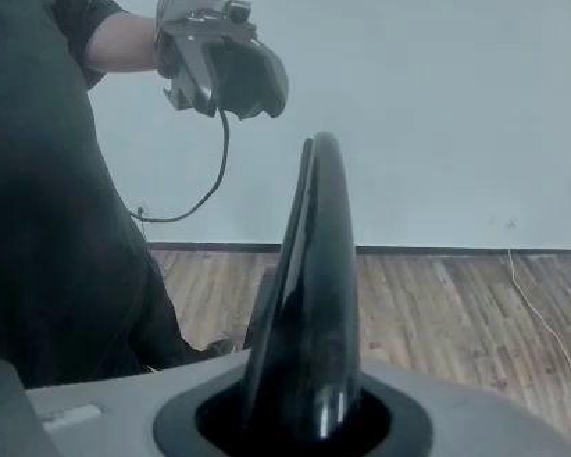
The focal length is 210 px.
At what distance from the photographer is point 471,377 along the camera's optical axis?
672mm

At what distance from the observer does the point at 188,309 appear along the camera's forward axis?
40.69 inches

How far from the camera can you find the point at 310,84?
725 mm

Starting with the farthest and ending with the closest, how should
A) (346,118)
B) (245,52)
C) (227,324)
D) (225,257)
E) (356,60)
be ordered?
(225,257), (227,324), (346,118), (356,60), (245,52)

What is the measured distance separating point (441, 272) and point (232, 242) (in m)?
1.389

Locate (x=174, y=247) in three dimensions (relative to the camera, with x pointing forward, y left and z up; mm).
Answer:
(1292, 729, -120)

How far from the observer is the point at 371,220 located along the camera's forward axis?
1.140 meters

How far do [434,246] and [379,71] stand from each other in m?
1.135

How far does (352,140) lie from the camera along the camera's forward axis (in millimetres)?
862

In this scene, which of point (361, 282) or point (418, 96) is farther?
point (361, 282)

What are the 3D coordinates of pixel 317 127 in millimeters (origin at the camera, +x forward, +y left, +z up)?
(835, -130, 429)

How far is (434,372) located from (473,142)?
114.6cm

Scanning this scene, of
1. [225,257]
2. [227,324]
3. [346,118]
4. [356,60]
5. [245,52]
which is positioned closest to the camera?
[245,52]

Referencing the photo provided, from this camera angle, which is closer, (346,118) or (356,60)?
(356,60)

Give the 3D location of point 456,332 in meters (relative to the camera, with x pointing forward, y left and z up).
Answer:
(0.863, -0.939, -0.566)

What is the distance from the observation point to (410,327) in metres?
0.925

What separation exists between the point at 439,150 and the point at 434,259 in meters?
0.790

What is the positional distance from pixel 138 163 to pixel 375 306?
4.864ft

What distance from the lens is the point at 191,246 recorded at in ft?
4.232

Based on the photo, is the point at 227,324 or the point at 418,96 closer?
the point at 418,96

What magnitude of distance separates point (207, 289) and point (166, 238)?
19.84 inches

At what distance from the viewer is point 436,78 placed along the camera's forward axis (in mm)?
630

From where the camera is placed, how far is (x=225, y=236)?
4.200 feet
